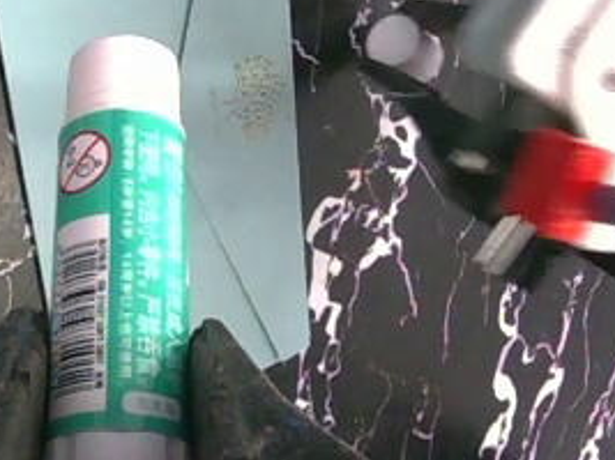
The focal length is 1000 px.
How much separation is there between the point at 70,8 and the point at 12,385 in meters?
0.198

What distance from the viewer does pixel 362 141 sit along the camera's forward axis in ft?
1.299

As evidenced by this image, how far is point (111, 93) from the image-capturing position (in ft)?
0.471

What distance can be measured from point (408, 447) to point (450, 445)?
0.108 feet

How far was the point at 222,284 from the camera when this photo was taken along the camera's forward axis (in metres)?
0.360

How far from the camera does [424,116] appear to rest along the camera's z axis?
0.332 m

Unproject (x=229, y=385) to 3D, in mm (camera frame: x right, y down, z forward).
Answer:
(-9, 17, 112)

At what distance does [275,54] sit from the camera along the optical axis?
346 millimetres

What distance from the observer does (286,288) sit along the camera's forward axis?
0.386 meters

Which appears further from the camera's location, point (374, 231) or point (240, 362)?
point (374, 231)

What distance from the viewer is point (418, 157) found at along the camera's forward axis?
42.2 cm

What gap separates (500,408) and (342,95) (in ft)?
0.730

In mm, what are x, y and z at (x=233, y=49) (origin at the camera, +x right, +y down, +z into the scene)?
(-25, -60, 332)

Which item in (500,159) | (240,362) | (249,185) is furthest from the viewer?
(249,185)

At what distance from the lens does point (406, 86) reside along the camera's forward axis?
34.7 centimetres

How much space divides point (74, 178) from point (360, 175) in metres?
0.267

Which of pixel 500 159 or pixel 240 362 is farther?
pixel 500 159

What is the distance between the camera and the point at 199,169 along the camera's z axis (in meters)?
0.335

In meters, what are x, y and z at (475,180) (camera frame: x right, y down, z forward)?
(0.041, -0.013, 0.264)

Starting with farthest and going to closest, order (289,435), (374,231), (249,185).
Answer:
1. (374,231)
2. (249,185)
3. (289,435)

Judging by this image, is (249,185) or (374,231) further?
(374,231)

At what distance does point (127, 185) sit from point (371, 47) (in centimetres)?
23.6

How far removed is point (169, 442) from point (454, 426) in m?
0.400
